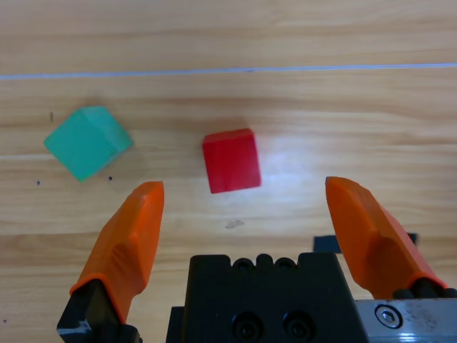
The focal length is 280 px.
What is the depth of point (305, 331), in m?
0.06
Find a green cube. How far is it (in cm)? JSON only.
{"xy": [88, 141], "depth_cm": 20.5}
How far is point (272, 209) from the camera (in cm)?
26.5
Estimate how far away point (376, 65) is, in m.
0.23
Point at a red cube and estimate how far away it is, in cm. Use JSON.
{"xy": [230, 161], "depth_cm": 21.1}
